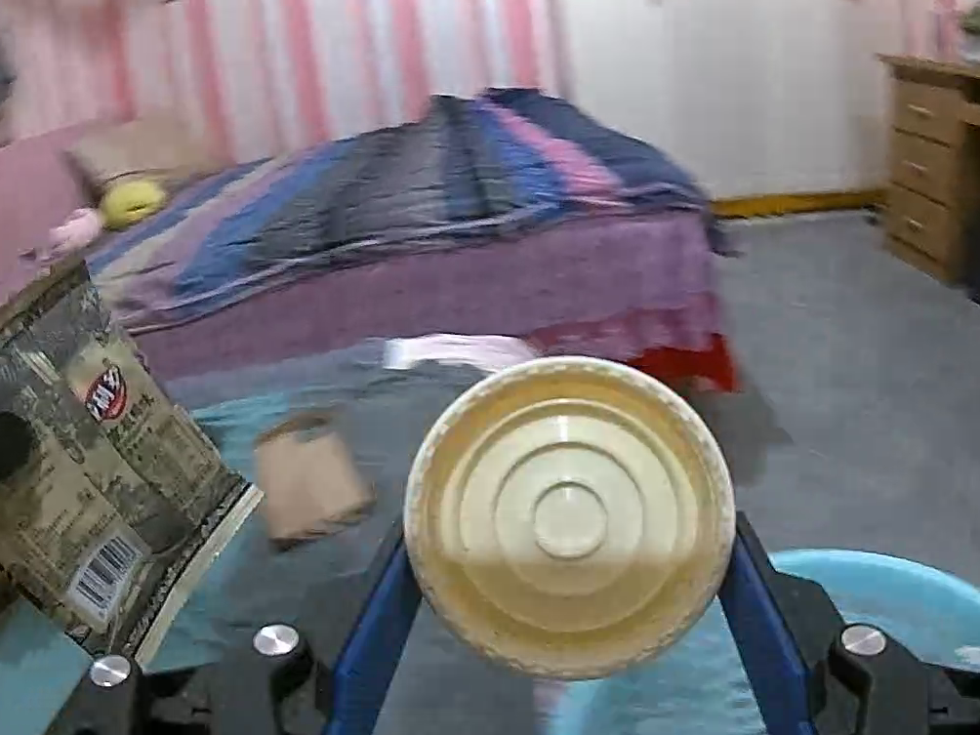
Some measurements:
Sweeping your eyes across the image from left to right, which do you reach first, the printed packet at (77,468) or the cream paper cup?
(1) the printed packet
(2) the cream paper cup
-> (1) the printed packet
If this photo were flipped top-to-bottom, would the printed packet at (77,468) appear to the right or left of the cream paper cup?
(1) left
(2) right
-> (1) left
